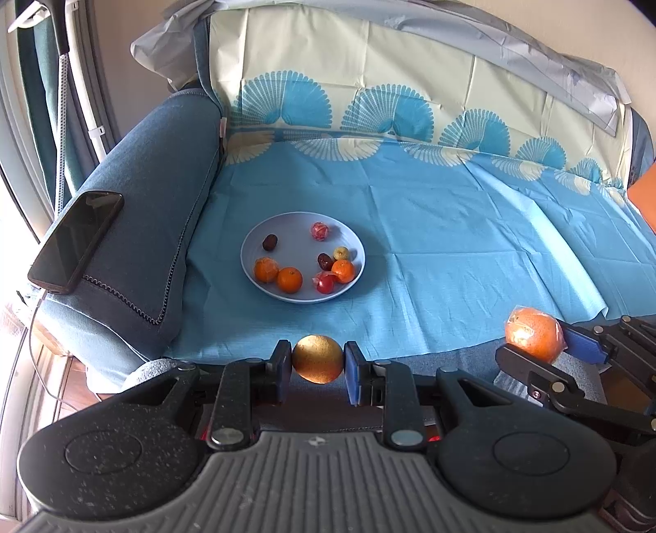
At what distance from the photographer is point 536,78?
62.1cm

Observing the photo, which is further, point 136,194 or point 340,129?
point 340,129

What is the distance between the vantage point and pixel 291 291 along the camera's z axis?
44.2cm

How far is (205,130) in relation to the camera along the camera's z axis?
0.600m

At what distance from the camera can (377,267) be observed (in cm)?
50.1

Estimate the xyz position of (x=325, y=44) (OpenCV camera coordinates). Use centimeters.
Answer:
(1.5, -57.6, 61.0)

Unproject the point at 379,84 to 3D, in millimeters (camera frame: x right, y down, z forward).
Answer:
(159, -499, 682)

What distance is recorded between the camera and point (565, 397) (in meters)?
0.098

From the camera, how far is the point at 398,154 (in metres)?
0.758

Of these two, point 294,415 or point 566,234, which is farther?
point 566,234

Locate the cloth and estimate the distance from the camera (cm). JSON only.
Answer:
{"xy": [451, 246], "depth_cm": 54.9}

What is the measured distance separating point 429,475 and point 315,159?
74.4 cm

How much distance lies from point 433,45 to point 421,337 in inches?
29.42

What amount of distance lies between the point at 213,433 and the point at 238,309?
372 millimetres

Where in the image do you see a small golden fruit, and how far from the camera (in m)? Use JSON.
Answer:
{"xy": [318, 358], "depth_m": 0.128}

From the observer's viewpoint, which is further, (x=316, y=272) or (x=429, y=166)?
(x=429, y=166)

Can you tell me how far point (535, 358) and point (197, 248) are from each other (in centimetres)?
49.4

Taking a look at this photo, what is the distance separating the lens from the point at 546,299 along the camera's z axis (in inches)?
18.36

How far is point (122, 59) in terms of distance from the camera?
674 mm
